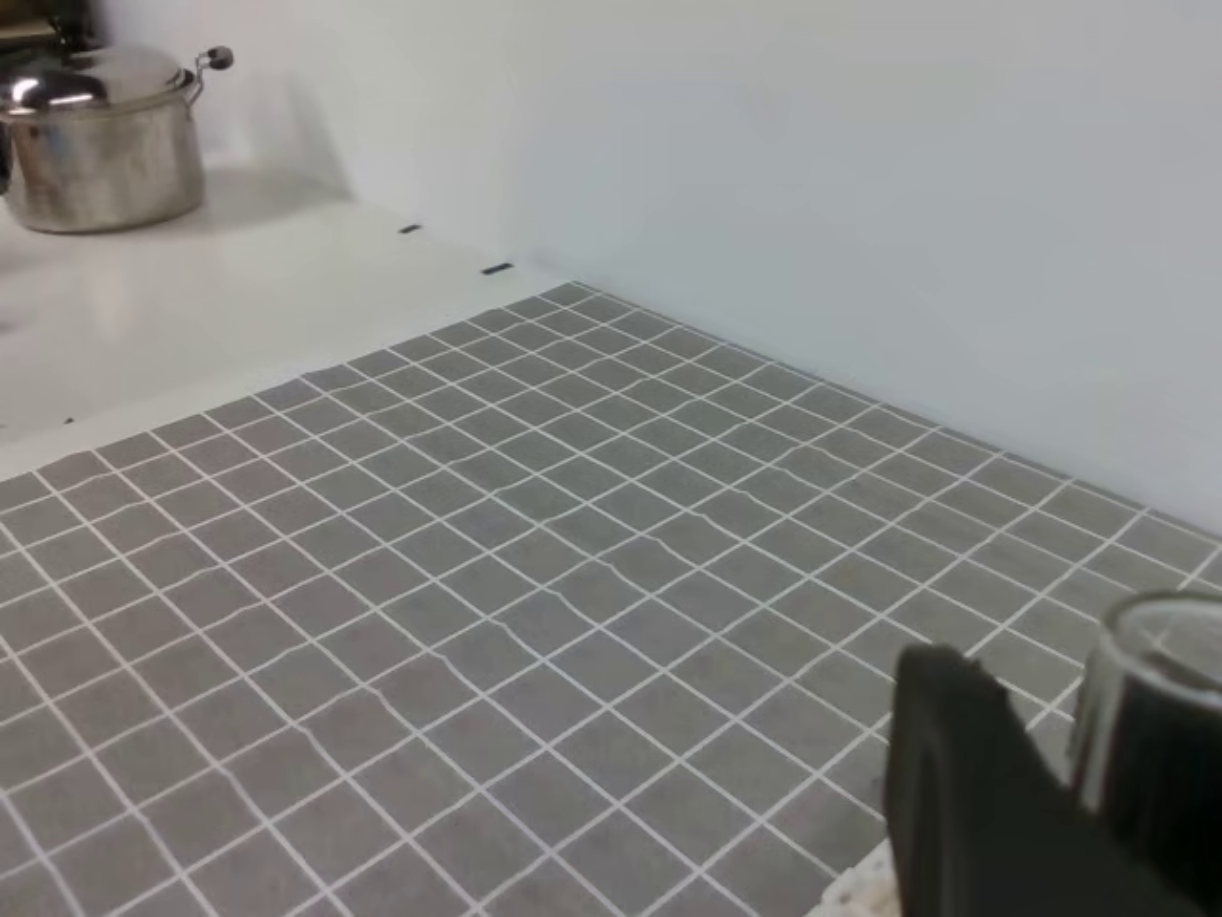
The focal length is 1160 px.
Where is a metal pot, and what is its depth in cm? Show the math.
Location: (100, 148)
Edges: (116, 48), (116, 228)
Size in pixels = 228 - 48 = 180 px
Physical size ≈ 18.4 cm
Depth = focal length * physical size / size in pixels = 1160 * 18.4 / 180 = 118.6 cm
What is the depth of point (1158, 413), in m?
0.686
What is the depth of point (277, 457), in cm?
76.5
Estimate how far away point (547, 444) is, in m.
0.777
